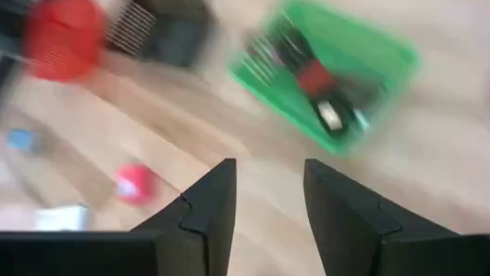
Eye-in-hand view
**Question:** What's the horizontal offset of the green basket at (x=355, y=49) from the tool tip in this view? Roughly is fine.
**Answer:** right by 4 in

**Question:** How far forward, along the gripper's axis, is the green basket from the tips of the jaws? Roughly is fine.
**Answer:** 9 in

